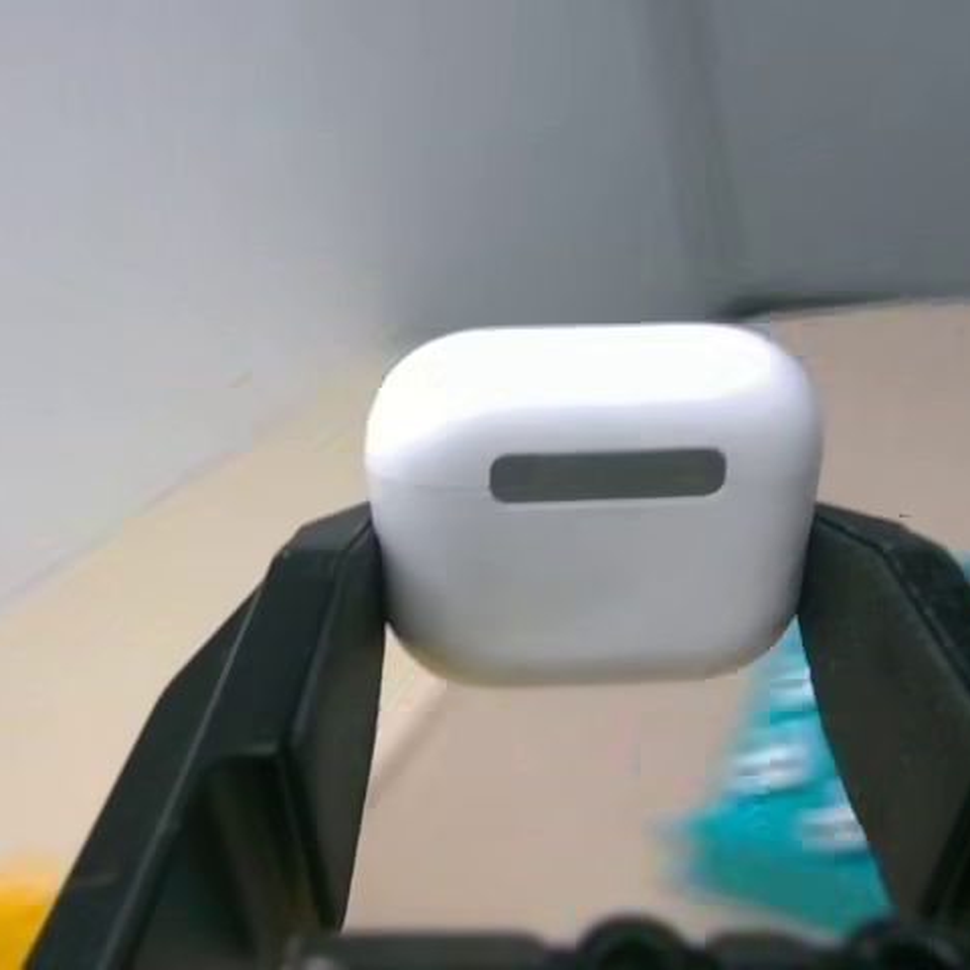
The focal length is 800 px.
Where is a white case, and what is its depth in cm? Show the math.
Pixel: (595, 494)
Edge pixels: (372, 511), (812, 497)
Apparent size = sqrt((812 - 372)^2 + (511 - 497)^2) = 440 px
True size: about 4.6 cm
Distance from the camera = focal length * true size / apparent size = 800 * 4.6 / 440 = 8.4 cm
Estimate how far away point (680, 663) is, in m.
0.089
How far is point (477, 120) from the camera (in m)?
0.899
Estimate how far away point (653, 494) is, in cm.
8.2
